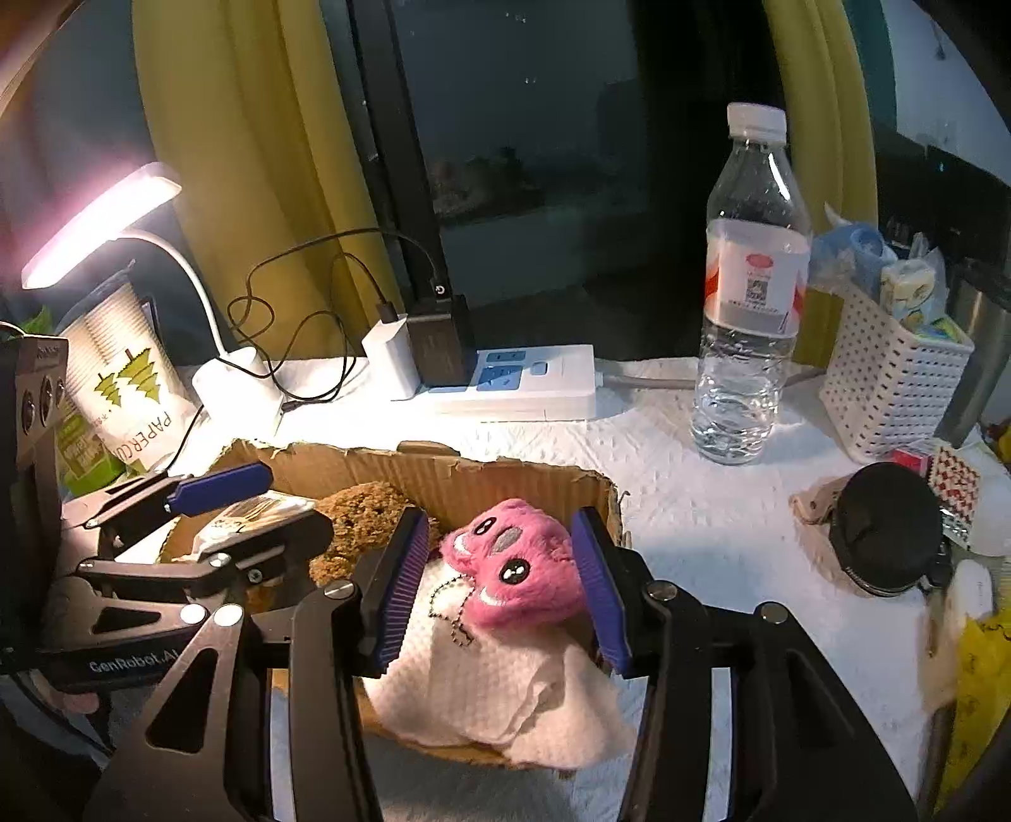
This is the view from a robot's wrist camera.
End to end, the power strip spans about 141 mm.
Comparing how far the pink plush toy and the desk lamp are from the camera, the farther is the desk lamp.
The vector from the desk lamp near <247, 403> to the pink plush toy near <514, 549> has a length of 341 mm.
